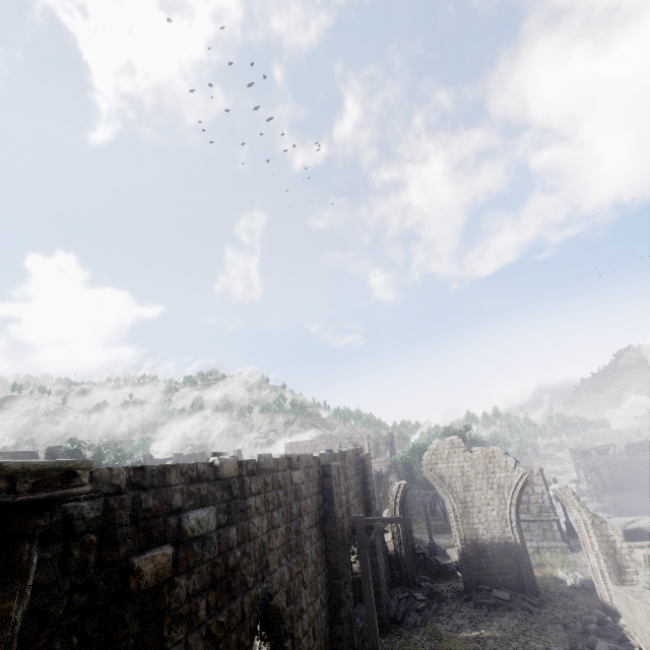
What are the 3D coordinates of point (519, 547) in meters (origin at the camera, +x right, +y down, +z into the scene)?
(9.88, 11.33, 16.52)

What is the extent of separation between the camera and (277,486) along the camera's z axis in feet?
27.0

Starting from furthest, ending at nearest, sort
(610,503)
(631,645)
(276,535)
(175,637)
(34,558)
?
(610,503), (631,645), (276,535), (175,637), (34,558)

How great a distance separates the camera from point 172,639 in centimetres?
467

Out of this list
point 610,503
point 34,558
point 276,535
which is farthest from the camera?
point 610,503

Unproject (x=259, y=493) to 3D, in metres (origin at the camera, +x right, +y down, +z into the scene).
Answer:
(-1.50, 3.85, 7.45)

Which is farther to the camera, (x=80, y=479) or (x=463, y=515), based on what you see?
(x=463, y=515)

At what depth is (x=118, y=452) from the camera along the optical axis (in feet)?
121

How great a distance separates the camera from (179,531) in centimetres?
515

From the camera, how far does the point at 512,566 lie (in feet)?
54.1

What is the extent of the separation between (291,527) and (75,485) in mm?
7523

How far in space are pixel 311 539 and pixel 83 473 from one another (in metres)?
8.86

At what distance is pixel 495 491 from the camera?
1772 centimetres

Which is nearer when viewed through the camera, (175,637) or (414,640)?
(175,637)

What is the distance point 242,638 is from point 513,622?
14.1 meters

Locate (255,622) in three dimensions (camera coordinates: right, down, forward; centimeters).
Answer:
(-135, 576, 630)

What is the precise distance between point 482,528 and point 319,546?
12123 millimetres

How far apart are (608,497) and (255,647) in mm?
87933

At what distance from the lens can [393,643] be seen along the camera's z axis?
41.3ft

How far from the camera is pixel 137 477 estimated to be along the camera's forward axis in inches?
187

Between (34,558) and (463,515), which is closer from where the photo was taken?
(34,558)

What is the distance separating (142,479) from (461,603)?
1859cm

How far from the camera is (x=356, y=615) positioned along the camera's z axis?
12.2 m
